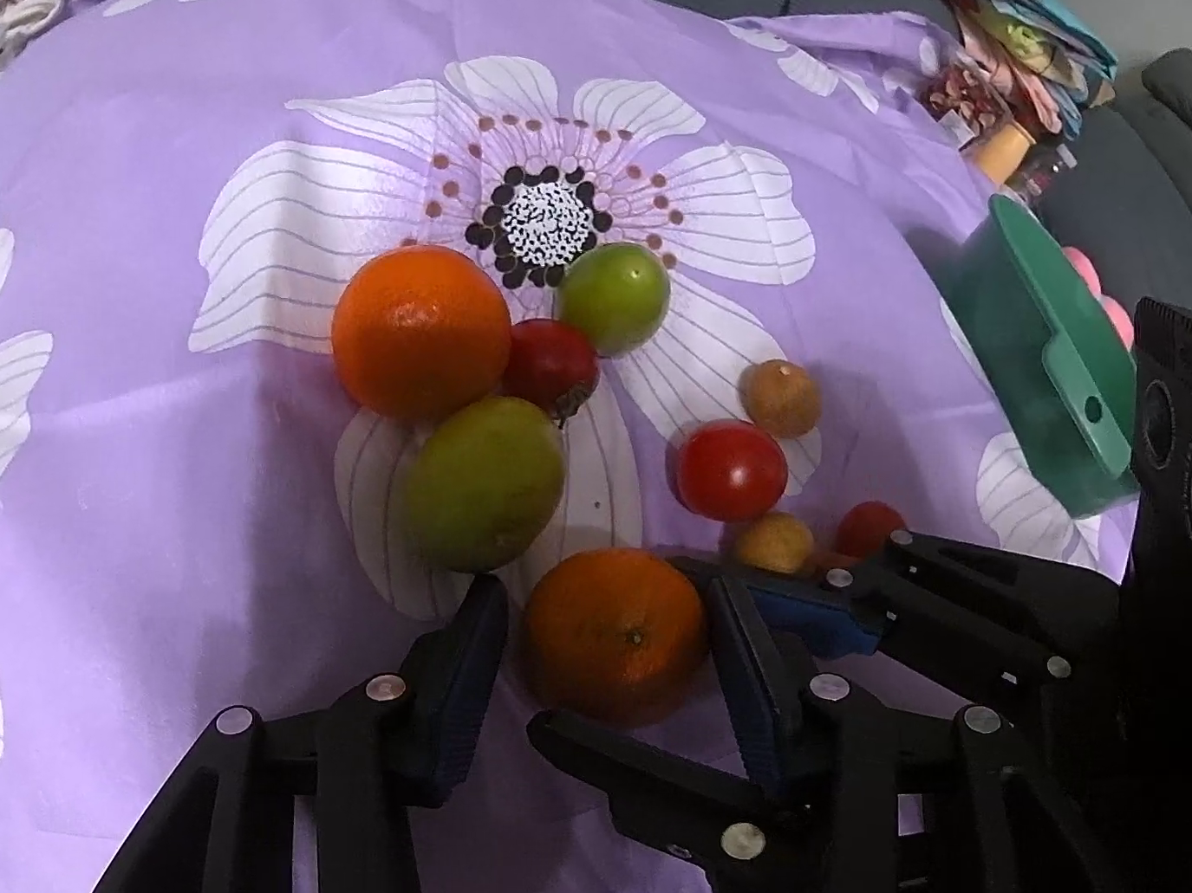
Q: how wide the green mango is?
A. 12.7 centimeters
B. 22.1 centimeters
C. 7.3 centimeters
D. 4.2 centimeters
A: D
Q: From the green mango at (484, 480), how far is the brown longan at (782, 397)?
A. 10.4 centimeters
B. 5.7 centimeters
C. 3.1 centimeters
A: A
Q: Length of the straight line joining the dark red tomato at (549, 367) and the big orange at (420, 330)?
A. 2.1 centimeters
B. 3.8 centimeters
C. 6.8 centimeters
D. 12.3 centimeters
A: B
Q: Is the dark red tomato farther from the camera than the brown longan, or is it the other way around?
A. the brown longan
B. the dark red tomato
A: A
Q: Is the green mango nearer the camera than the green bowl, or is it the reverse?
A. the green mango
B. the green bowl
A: A
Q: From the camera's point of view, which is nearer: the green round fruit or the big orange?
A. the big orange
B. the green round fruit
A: A
